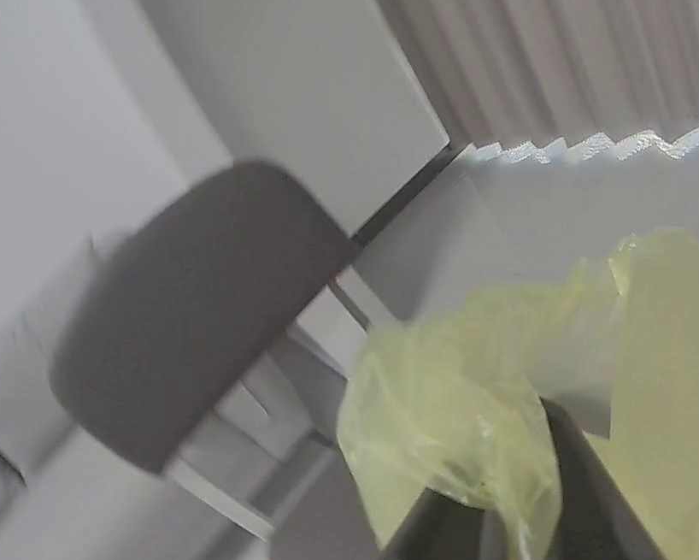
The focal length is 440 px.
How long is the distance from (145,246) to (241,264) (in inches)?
4.34

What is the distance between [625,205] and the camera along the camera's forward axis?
1.184 meters

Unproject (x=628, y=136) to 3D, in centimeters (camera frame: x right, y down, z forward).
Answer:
(101.2, -51.0, 134.9)

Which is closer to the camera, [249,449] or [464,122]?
[249,449]

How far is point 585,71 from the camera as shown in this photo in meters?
1.270

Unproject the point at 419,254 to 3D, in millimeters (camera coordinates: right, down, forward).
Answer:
(272, -96, 1747)

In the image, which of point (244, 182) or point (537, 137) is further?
point (537, 137)

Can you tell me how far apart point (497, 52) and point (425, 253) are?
2.775 ft

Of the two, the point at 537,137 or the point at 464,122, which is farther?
the point at 464,122

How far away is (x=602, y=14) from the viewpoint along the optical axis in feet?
3.617

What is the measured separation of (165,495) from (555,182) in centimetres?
155.8

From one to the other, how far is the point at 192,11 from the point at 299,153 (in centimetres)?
70.2

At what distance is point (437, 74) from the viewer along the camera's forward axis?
1.872 metres

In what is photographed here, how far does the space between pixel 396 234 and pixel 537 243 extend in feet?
2.472

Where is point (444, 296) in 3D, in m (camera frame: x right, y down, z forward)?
(0.307, 0.058, 1.458)

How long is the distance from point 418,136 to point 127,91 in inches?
57.75

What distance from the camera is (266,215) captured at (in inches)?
21.83

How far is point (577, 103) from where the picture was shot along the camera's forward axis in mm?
1427

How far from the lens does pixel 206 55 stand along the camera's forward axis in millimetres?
1596

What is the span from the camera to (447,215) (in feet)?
6.046

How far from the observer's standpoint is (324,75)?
71.86 inches

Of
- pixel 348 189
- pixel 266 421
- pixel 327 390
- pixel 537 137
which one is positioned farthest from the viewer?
pixel 348 189

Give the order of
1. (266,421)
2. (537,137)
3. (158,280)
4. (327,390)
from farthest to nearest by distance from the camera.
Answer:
(537,137) > (327,390) > (266,421) > (158,280)
